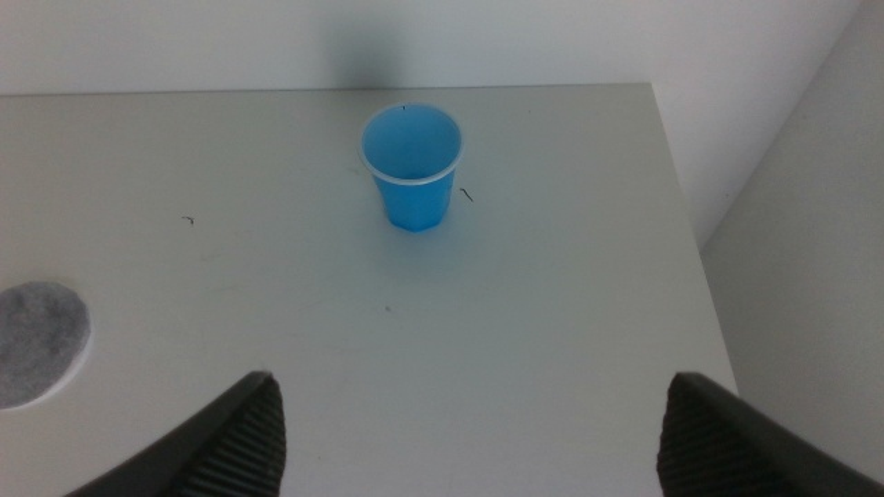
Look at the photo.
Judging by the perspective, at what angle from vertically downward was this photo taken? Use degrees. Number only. 32
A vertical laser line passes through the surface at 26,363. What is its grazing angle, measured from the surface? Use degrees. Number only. 89
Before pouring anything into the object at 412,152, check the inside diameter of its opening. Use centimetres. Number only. 6.5
